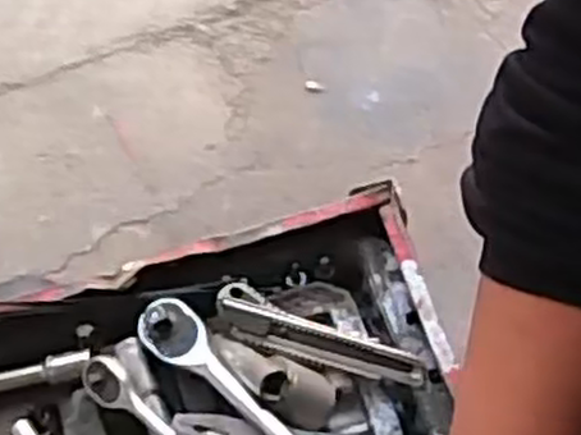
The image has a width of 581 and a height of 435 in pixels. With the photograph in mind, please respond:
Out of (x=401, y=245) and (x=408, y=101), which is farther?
(x=408, y=101)

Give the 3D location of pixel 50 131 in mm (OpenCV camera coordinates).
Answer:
(-413, -149, 1660)

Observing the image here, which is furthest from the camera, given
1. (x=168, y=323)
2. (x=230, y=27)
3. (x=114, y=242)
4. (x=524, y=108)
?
(x=230, y=27)

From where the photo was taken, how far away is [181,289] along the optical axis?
665mm

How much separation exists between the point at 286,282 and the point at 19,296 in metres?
0.185

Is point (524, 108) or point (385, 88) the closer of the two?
point (524, 108)

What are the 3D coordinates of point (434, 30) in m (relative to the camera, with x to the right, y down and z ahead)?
(0.261, -0.339, 1.729)

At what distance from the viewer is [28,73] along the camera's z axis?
1.734 meters

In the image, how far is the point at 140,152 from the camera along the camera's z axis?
163.1cm

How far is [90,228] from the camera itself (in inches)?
62.27

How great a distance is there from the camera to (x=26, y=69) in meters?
1.740

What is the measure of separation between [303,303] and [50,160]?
41.29 inches

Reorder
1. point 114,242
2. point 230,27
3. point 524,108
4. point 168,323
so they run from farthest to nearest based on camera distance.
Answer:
point 230,27 → point 114,242 → point 168,323 → point 524,108

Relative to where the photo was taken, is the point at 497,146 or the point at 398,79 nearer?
the point at 497,146

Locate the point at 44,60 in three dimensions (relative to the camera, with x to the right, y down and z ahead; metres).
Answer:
(-0.447, -0.284, 1.750)

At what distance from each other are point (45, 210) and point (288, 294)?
98.5 cm

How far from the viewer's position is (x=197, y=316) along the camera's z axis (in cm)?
66.1

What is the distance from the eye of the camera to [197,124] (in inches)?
65.35

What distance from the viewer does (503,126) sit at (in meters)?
0.371

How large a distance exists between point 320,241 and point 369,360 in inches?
3.74

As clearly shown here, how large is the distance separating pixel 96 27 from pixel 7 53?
6.63 inches

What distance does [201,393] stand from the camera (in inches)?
25.03

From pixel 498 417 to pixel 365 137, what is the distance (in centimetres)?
128.0
